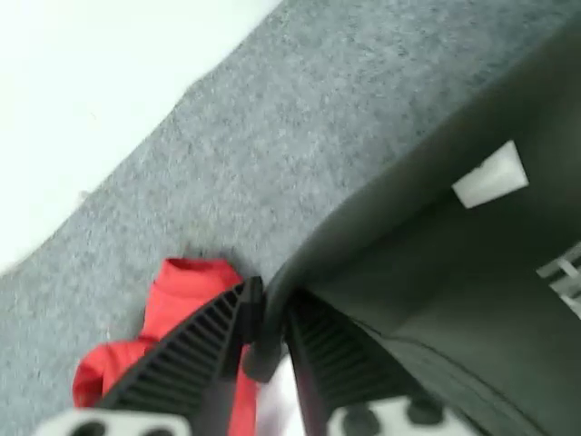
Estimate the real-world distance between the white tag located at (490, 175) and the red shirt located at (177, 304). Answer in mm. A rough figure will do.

Approximately 200 mm.

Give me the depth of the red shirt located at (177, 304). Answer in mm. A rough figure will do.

Approximately 270 mm.

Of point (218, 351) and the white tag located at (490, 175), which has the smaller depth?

Point (218, 351).

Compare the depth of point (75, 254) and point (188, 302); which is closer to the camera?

Point (188, 302).

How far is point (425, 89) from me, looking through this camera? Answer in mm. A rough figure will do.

Approximately 252 mm.

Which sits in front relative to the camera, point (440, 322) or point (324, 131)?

Point (440, 322).

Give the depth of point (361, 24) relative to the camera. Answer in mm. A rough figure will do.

Approximately 280 mm.

